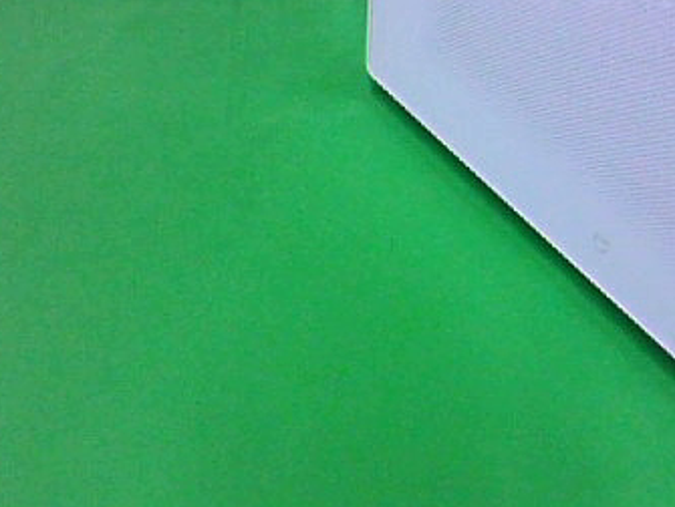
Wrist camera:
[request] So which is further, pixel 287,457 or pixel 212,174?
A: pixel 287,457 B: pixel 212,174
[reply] B: pixel 212,174
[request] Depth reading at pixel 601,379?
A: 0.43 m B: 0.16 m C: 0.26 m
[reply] A: 0.43 m
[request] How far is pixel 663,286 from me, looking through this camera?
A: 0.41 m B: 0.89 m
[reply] A: 0.41 m
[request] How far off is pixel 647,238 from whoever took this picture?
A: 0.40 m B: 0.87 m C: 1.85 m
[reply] A: 0.40 m
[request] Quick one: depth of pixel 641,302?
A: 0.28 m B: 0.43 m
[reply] B: 0.43 m
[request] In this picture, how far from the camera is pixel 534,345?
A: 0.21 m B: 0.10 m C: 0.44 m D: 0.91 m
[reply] C: 0.44 m
